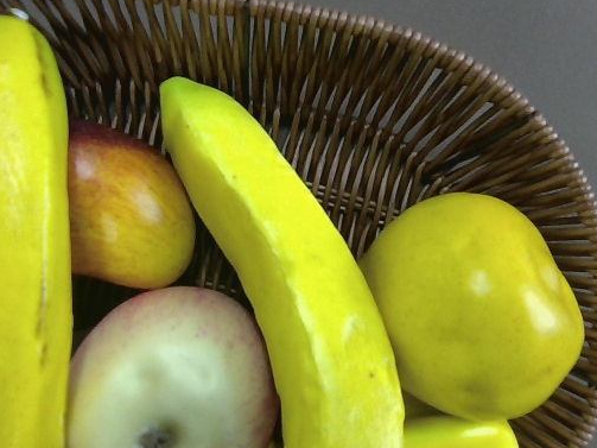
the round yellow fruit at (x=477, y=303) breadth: 6.2cm
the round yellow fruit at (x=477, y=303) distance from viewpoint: 16.5cm
